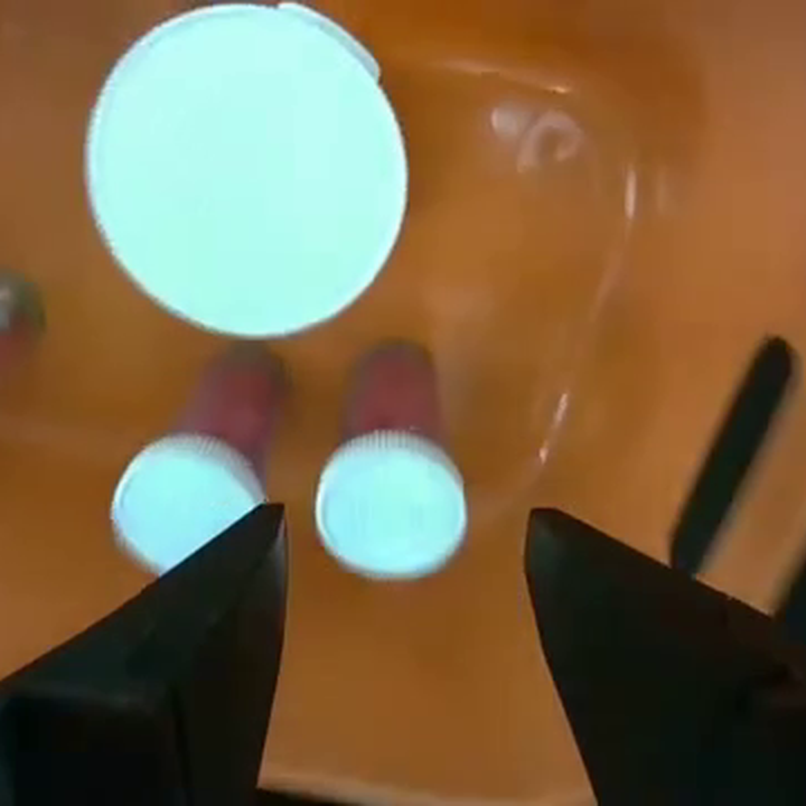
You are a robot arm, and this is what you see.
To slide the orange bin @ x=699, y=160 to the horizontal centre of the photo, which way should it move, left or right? Left.
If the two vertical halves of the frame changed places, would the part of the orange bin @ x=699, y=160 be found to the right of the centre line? No.
